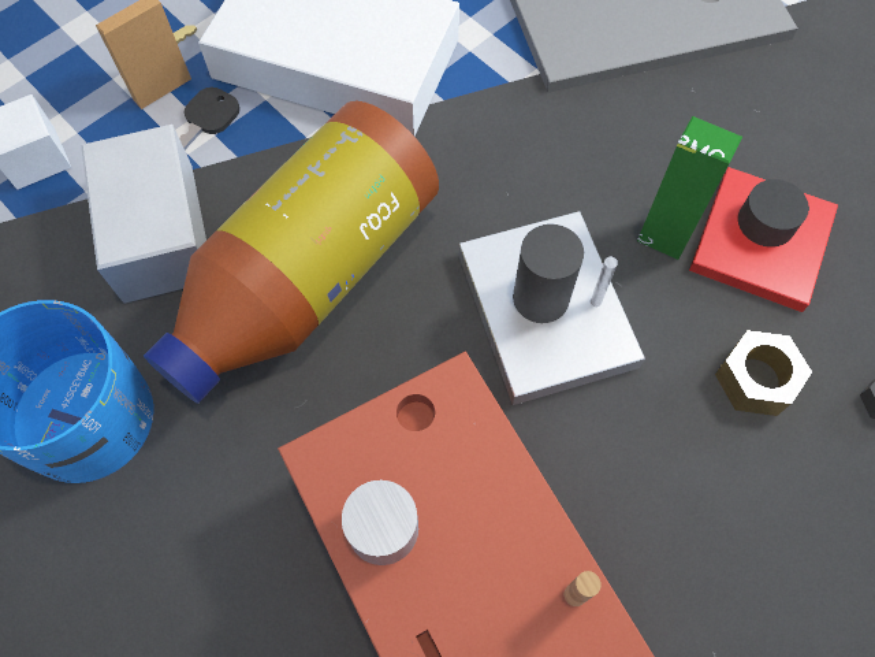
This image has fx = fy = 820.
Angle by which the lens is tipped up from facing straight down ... 25°
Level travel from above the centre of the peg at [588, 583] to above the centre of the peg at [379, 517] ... 2.8 inches
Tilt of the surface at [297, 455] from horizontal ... 0°
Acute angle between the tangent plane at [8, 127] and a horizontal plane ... 0°
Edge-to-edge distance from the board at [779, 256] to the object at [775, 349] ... 1.0 inches
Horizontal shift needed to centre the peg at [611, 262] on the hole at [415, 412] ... 4.2 inches
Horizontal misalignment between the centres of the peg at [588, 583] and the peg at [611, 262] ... 5.4 inches
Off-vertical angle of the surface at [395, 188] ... 38°
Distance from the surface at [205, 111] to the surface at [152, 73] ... 1.3 inches
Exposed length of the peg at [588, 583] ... 1.1 inches
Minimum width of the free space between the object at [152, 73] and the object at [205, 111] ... 0.5 inches
